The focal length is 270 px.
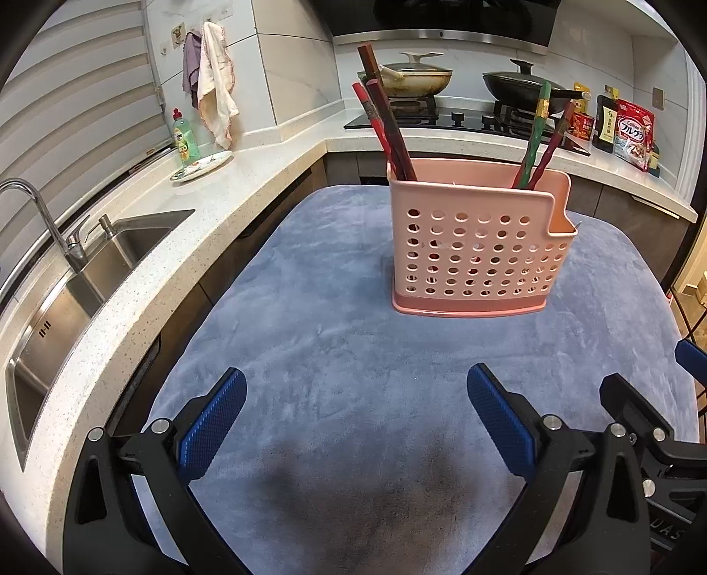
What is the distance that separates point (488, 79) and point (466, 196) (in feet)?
2.644

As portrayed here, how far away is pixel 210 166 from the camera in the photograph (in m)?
0.592

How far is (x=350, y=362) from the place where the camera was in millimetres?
248

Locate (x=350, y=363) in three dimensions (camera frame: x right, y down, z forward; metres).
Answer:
(-0.004, 0.071, 0.247)

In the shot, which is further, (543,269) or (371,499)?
(543,269)

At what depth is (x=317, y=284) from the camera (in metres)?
0.327

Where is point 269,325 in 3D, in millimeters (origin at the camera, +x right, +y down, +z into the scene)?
(-94, 42, 290)

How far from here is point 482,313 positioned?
265 mm

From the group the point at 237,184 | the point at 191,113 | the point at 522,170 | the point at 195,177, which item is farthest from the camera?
the point at 191,113

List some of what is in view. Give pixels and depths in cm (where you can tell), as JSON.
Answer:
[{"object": "pink perforated utensil holder", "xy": [475, 248], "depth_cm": 21.4}, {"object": "tabletop", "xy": [336, 354], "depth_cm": 25.5}, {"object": "pale lidded pan", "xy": [413, 75], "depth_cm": 60.0}, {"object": "steel sink", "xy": [89, 274]}]

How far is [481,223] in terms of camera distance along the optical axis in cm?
19.4

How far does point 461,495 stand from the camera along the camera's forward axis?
15.0 centimetres

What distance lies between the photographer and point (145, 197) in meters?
0.623

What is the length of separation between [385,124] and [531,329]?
24.4 cm

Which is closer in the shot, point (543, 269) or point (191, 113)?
point (543, 269)

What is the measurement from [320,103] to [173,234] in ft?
2.620

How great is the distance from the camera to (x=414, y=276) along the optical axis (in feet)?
0.833

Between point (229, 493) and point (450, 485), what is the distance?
18.0 cm
